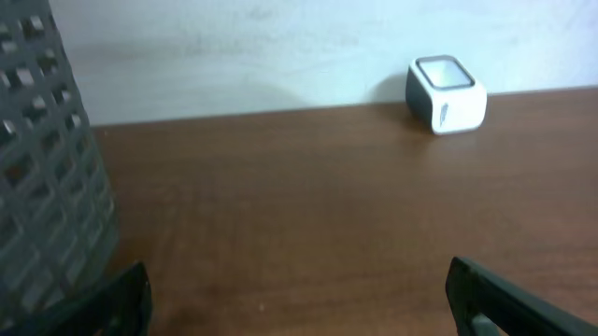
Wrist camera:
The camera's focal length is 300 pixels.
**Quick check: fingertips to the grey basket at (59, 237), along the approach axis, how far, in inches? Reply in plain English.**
To be level with the grey basket at (59, 237), the gripper must still advance 4.0 in.

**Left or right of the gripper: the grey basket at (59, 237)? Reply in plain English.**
Relative to my fingers, the grey basket at (59, 237) is on my left.

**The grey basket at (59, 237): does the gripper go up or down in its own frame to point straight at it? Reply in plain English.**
To aim directly at the grey basket at (59, 237), the end effector must shift, in its own frame, down.

